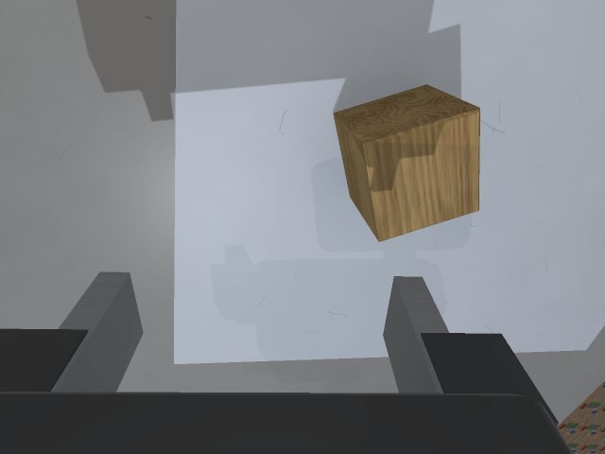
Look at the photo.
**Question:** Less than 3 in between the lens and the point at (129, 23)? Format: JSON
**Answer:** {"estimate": false}

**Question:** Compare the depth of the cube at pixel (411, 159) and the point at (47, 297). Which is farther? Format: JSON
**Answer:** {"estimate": "point at (47, 297)"}

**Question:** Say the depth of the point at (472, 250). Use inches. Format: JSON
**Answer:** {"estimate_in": 8.6}

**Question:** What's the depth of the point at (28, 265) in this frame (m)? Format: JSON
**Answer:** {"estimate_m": 0.174}

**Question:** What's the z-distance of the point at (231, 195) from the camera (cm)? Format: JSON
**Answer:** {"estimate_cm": 17.5}

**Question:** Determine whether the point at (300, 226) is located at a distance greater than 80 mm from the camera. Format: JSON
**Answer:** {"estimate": true}

